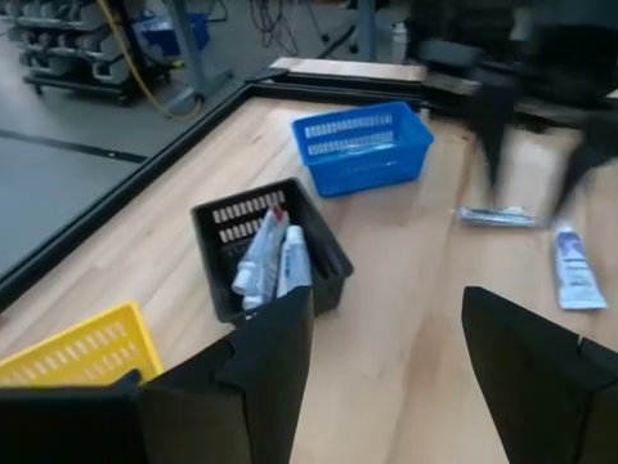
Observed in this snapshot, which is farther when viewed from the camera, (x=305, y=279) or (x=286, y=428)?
(x=305, y=279)

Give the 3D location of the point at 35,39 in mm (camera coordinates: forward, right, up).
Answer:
(3121, -1900, 1348)

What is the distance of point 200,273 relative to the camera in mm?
431

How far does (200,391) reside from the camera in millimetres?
60

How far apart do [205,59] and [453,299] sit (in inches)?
143.88

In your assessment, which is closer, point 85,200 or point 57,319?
point 57,319

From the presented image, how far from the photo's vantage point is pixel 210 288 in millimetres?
344

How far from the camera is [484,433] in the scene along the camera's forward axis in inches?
10.85

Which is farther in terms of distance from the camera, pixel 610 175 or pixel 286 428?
pixel 610 175

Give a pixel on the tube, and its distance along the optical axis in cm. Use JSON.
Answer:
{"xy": [571, 270], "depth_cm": 35.2}

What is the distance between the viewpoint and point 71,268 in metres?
0.46

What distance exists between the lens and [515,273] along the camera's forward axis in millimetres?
375

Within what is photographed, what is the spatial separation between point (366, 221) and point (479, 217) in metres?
0.12

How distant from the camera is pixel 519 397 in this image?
0.242ft

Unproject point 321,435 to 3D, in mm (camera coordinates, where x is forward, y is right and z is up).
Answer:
(293, 9, -144)

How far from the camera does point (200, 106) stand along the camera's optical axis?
2.94 m

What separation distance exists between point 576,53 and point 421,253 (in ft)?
0.73

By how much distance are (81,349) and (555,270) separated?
409 millimetres
